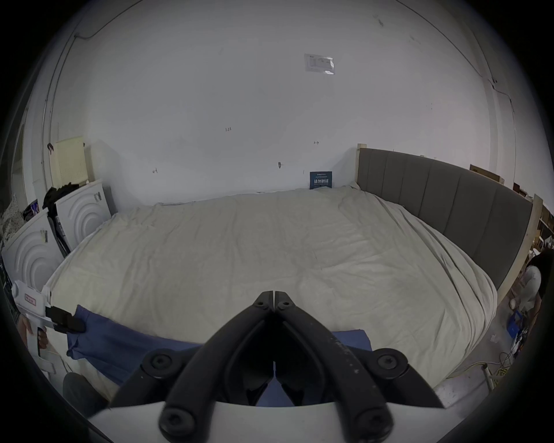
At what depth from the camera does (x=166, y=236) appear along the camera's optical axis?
1.977 feet

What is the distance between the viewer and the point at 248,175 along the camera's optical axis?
1.124m

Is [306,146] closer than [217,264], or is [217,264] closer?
[217,264]

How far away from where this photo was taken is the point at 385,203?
28.14 inches

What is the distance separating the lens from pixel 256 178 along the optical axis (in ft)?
3.746

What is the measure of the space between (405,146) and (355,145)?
57.9 cm

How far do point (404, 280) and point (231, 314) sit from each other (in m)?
0.447

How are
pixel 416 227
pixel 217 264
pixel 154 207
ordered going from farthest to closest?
pixel 154 207 → pixel 416 227 → pixel 217 264

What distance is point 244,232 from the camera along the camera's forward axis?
0.606 m

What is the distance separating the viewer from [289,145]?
41.86 inches

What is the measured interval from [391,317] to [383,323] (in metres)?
0.027

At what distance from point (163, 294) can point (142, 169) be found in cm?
119.6

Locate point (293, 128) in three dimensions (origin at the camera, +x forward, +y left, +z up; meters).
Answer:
(1.015, -0.109, 0.648)

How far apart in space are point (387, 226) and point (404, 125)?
1.210 m

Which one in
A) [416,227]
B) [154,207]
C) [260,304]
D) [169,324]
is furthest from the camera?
[154,207]

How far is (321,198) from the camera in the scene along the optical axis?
0.904 m

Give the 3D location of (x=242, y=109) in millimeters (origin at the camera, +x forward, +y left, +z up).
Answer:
(923, 234, 757)

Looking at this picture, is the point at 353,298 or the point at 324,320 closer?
the point at 324,320

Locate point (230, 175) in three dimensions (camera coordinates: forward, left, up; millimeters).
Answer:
(1111, 333, 330)

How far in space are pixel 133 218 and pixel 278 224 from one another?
3.164 feet

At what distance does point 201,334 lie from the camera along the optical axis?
257 mm

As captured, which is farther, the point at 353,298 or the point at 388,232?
the point at 388,232

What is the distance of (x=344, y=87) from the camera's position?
0.885 metres
